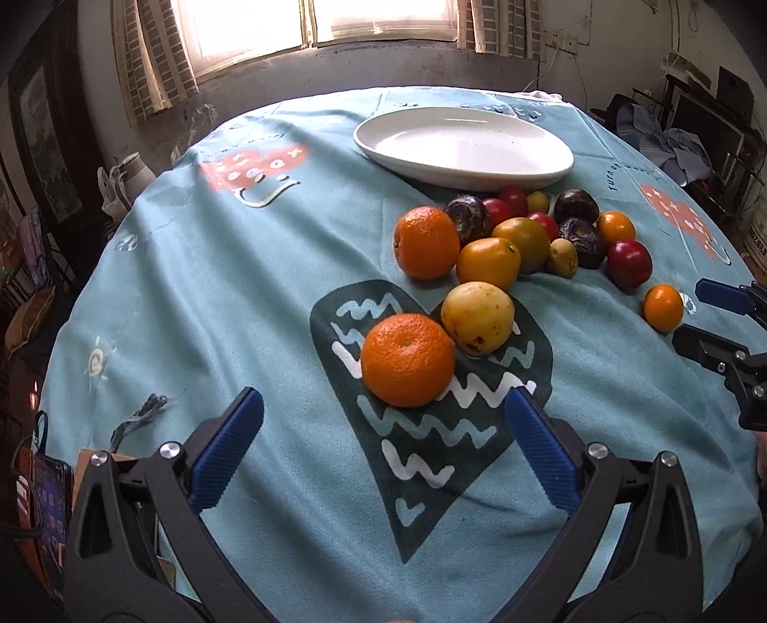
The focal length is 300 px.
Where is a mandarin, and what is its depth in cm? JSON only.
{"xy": [408, 360], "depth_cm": 12.4}
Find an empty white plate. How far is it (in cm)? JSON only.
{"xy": [459, 148], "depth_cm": 31.7}
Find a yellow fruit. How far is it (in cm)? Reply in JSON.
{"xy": [476, 316], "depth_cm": 13.9}
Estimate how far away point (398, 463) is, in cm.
12.3
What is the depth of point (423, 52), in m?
0.80
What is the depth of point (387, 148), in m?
0.32
